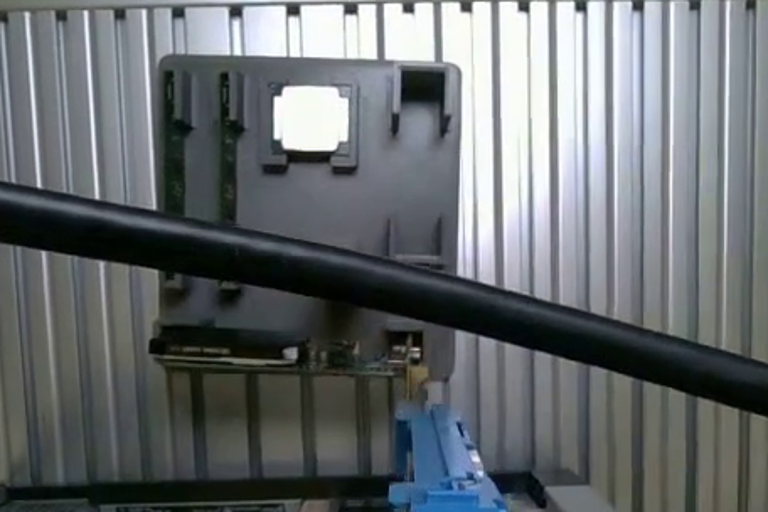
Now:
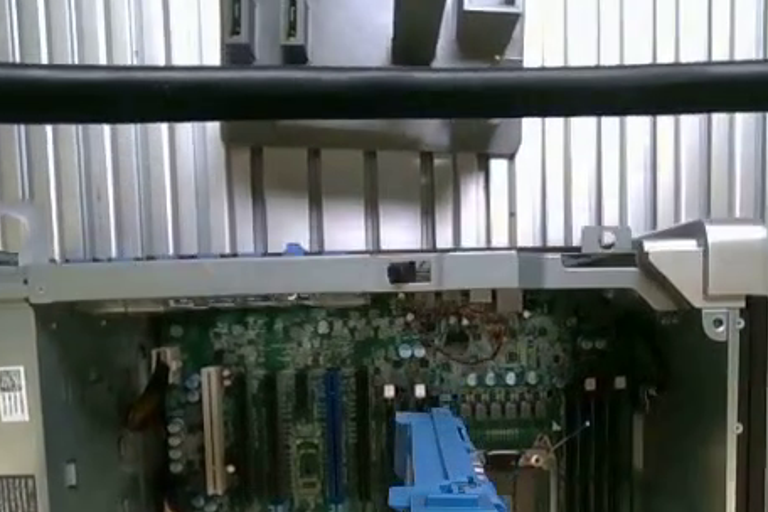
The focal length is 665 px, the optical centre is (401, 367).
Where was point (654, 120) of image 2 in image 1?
hidden
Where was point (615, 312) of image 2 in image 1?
out of view
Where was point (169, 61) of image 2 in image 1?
[110, 292]
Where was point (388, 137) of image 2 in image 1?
hidden
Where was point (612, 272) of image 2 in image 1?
out of view
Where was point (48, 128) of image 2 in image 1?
out of view
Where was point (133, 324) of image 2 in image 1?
out of view
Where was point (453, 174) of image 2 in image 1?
[388, 397]
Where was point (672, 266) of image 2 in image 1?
out of view
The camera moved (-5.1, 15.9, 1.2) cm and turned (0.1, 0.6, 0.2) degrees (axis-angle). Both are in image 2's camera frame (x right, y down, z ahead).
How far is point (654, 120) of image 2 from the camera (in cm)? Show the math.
In image 1: hidden, so can't triangulate
Depth by eye: about 46.8 cm
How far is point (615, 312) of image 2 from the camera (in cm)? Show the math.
In image 1: out of view, so can't triangulate
Depth by eye: about 46.2 cm
